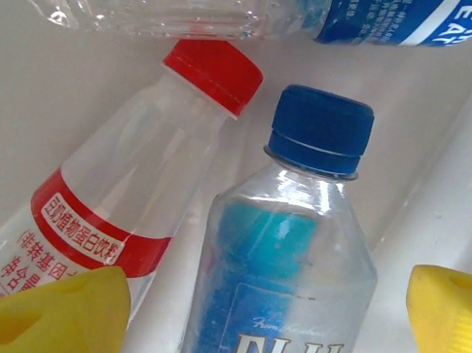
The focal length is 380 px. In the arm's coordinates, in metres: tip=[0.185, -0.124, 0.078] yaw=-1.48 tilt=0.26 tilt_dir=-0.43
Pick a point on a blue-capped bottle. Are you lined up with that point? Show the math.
Blue-capped bottle: pixel (285, 282)
Going straight down, the gripper lands at: (259, 252)
Gap right in the picture ~ 0.006 m
Gap up in the picture ~ -0.009 m
Picture right, in the arm's axes = (cos(yaw), sin(yaw)) = (cos(-1.48), sin(-1.48)) = (0.091, -0.996)
Picture up, in the arm's axes = (-sin(yaw), cos(yaw)) = (0.996, 0.091)
Move = gap right * picture right + gap up * picture up = 0.006 * (0.091, -0.996) + (-0.009) * (0.996, 0.091) = (-0.008, -0.007) m
Goal = tip + move = (0.185, -0.124) + (-0.008, -0.007) = (0.177, -0.131) m
Distance to move = sqrt((-0.008)**2 + (-0.007)**2) = 0.011 m
Lined up (within 0.02 m)? 0.011 < 0.02, so yes
